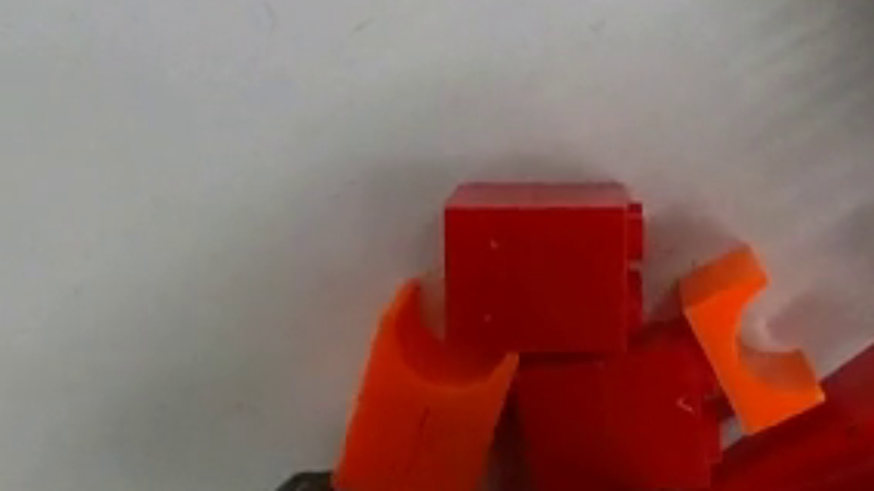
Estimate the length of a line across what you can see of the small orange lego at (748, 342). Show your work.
True size ~ 1.9 cm
Edge pixels: (710, 266), (786, 415)
Apparent size = sqrt((786 - 710)**2 + (415 - 266)**2) = 167 px
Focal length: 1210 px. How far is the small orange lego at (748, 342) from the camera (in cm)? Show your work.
Depth = focal length * true size / apparent size = 1210 * 1.9 / 167 = 13.8 cm
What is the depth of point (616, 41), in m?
0.134
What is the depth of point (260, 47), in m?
0.139
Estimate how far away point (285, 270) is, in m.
0.146
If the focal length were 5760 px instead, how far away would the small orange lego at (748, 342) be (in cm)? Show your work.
Depth = focal length * true size / apparent size = 5760 * 1.9 / 167 = 65.5 cm
